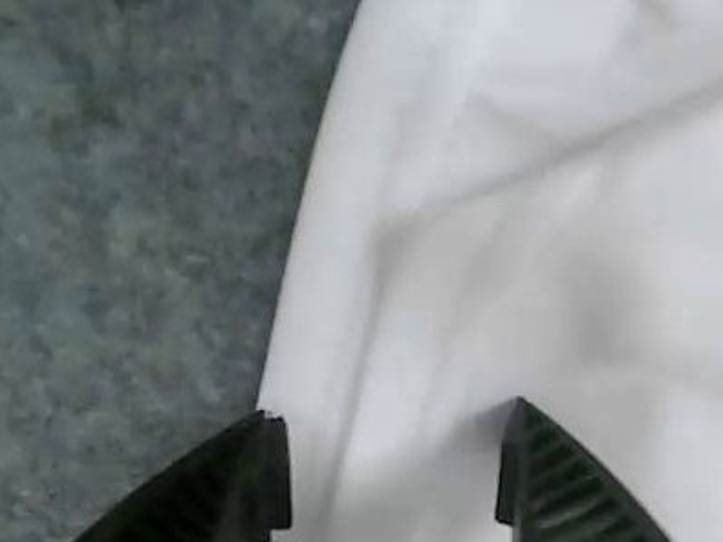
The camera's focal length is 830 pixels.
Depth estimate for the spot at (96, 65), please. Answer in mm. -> Around 104 millimetres.
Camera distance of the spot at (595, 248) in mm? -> Around 112 millimetres.
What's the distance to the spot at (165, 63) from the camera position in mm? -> Around 103 millimetres.
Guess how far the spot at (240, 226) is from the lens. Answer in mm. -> Around 112 millimetres.
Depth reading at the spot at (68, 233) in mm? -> Around 113 millimetres.
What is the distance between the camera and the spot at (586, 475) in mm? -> Around 105 millimetres.
